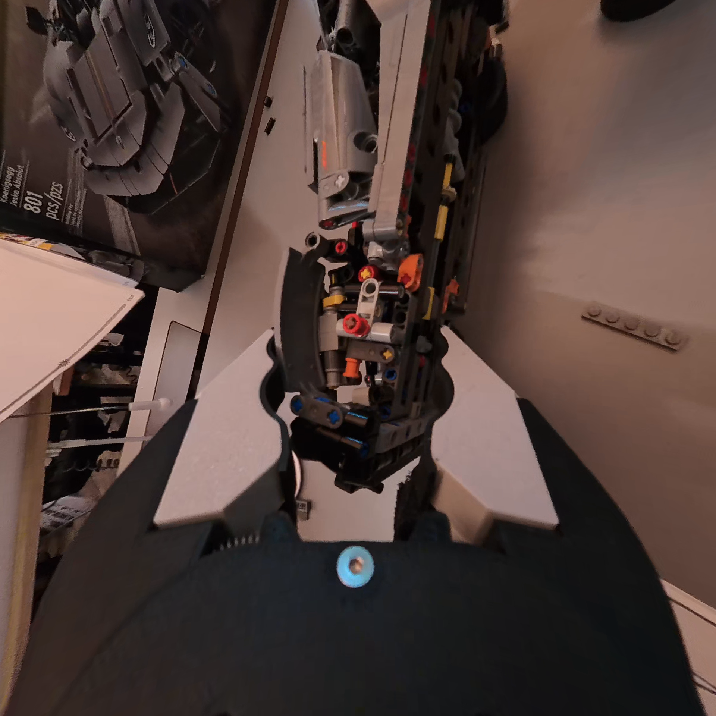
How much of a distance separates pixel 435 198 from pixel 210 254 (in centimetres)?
35.7

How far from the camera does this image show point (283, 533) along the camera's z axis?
0.057m

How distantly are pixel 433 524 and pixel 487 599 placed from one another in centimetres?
1.4

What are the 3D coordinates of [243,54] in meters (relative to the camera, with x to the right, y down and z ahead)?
(-0.134, -0.355, 0.351)

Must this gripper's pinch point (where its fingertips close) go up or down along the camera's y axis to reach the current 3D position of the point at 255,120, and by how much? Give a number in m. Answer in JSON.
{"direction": "up", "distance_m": 0.272}

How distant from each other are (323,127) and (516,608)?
0.474ft

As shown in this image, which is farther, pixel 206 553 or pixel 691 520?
pixel 691 520

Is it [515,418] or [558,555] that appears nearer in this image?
[558,555]

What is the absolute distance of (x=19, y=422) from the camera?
0.182m

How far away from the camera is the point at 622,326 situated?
14.9cm

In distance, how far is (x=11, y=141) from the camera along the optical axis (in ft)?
0.804

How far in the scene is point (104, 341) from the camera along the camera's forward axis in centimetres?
160.5

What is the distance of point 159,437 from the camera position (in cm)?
7.7

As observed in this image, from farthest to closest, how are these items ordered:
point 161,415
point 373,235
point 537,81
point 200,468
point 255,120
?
point 161,415, point 255,120, point 537,81, point 373,235, point 200,468

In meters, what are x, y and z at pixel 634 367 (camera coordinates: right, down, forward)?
(0.135, 0.004, 0.147)

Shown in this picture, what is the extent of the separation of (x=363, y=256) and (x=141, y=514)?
0.111m

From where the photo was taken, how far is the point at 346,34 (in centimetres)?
11.3

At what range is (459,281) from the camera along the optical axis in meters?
0.177

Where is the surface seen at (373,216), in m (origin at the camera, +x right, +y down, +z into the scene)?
(0.005, -0.048, 0.102)

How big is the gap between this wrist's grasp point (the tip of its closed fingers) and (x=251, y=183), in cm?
30.3

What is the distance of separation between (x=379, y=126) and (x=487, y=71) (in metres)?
0.118

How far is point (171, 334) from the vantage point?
1.423 ft

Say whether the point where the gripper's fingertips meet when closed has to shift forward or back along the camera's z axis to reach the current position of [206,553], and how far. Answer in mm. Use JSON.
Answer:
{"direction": "back", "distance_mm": 97}

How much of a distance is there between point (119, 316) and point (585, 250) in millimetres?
288

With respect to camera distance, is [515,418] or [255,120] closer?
[515,418]

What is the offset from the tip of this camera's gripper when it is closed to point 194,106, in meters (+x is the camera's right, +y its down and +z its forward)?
(-0.180, -0.262, 0.179)

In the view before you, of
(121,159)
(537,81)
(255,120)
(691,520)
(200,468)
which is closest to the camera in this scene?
(200,468)
